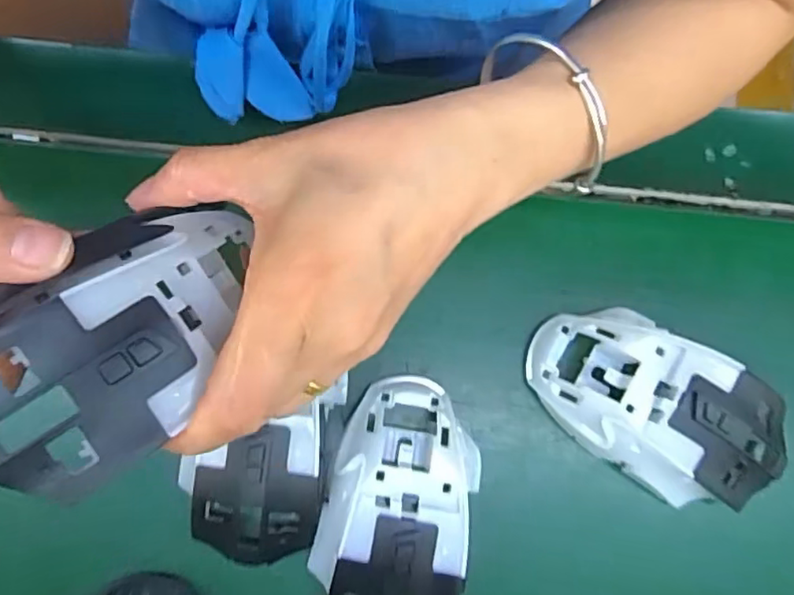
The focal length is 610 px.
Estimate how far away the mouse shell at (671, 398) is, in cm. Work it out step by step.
Edges: (540, 324), (775, 481)
Actual span ≈ 12.6 cm
Span in pixels = √((775 − 540)² + (481 − 324)²) = 283 px
Distance = focal length × actual span ÷ span in pixels = 610 × 12.6 ÷ 283 = 27.2 cm
